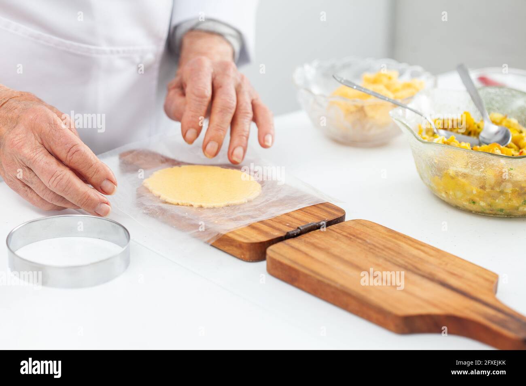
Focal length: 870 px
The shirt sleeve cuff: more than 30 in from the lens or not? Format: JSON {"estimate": true}
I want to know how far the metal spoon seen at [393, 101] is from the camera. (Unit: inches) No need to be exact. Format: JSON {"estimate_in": 34}
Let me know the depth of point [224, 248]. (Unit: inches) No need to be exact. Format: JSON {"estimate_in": 28}
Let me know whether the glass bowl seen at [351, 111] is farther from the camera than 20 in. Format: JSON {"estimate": true}
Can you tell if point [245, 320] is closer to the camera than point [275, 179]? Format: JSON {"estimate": true}
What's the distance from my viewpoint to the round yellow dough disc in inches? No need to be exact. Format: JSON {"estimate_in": 31}
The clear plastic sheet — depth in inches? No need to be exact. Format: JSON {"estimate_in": 29}
